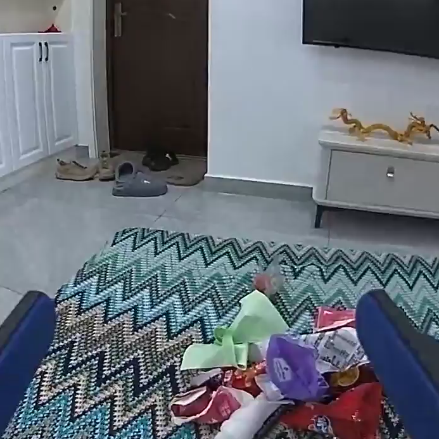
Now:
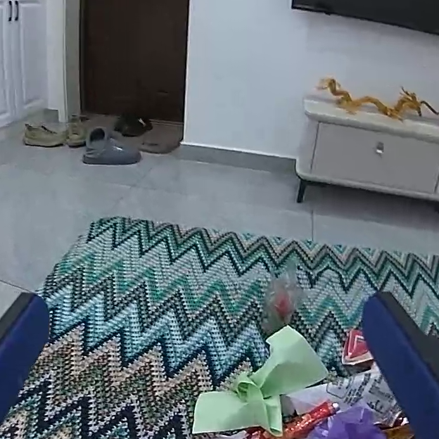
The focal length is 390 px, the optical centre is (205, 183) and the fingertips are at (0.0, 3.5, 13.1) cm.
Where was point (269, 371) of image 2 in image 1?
[239, 323]
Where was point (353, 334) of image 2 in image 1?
[323, 311]
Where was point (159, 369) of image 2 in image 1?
[162, 333]
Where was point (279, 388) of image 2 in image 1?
[248, 337]
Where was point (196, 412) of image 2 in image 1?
[184, 357]
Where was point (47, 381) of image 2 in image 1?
[73, 340]
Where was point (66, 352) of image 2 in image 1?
[90, 321]
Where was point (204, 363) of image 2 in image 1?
[199, 330]
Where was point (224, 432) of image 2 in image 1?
[203, 369]
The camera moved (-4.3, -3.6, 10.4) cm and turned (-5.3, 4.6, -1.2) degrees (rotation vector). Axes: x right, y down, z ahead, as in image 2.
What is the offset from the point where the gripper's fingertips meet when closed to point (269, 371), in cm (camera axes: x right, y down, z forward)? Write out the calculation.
Match in image 1: (239, 323)
Lens distortion: too large to triangulate
Depth ≈ 24.9 cm
Right of the camera ≈ 4.5 cm
Down from the camera ≈ 13.3 cm
From the fingertips = (right, down, depth) − fingertips = (4.5, 13.3, 24.9) − (0.0, 3.5, 13.1) = (4.5, 9.8, 11.8) cm
Between the fingers? no
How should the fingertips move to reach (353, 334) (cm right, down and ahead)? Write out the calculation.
Match in image 1: (323, 311)
Lens distortion: too large to triangulate
Depth ≈ 32.6 cm
Right of the camera ≈ 13.8 cm
Down from the camera ≈ 14.2 cm
From the fingertips = (right, down, depth) − fingertips = (13.8, 14.2, 32.6) − (0.0, 3.5, 13.1) = (13.8, 10.7, 19.5) cm
Between the fingers? no
